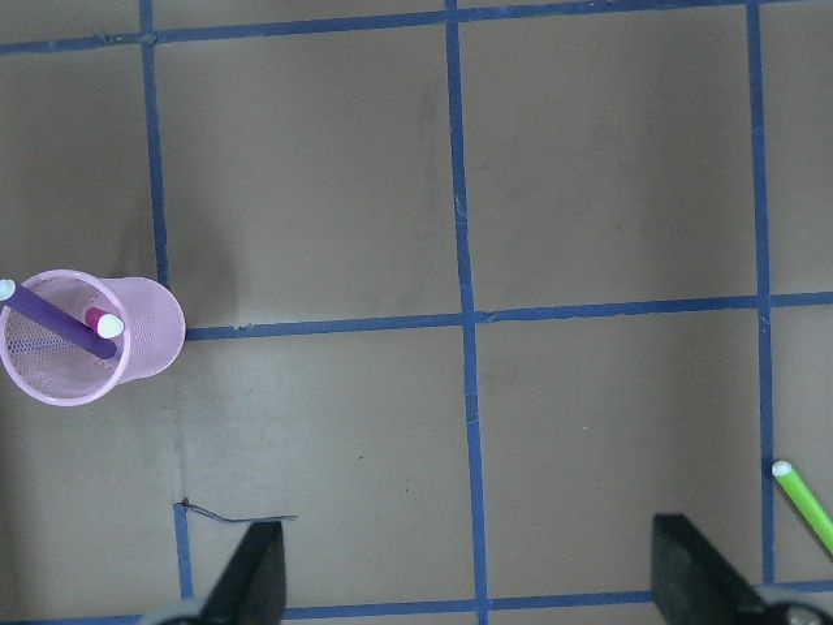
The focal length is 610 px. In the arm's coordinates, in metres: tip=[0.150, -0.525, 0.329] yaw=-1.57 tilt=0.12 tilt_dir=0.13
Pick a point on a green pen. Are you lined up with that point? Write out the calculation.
Green pen: pixel (805, 501)
Going straight down, the gripper lands at: (442, 386)
Offset right in the picture ≈ 0.289 m
Offset up in the picture ≈ -0.098 m
Picture right, in the arm's axes = (cos(yaw), sin(yaw)) = (cos(-1.57), sin(-1.57)) = (0.001, -1.000)
Picture up, in the arm's axes = (-sin(yaw), cos(yaw)) = (1.000, 0.001)
Move = offset right × picture right + offset up × picture up = 0.289 × (0.001, -1.000) + (-0.098) × (1.000, 0.001) = (-0.098, -0.289) m
Target = tip + move = (0.150, -0.525) + (-0.098, -0.289) = (0.052, -0.814) m
Distance to move = √((-0.098)² + (-0.289)²) = 0.305 m
Lined up (within 0.02 m)? 0.305 ≥ 0.02, so no
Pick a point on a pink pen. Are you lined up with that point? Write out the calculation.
Pink pen: pixel (108, 326)
Going straight down, the gripper lands at: (442, 386)
Offset right in the picture ≈ -0.221 m
Offset up in the picture ≈ 0.055 m
Picture right, in the arm's axes = (cos(yaw), sin(yaw)) = (cos(-1.57), sin(-1.57)) = (0.001, -1.000)
Picture up, in the arm's axes = (-sin(yaw), cos(yaw)) = (1.000, 0.001)
Move = offset right × picture right + offset up × picture up = -0.221 × (0.001, -1.000) + 0.055 × (1.000, 0.001) = (0.055, 0.221) m
Target = tip + move = (0.150, -0.525) + (0.055, 0.221) = (0.205, -0.304) m
Distance to move = √(0.055² + 0.221²) = 0.228 m
Lined up (within 0.02 m)? 0.228 ≥ 0.02, so no
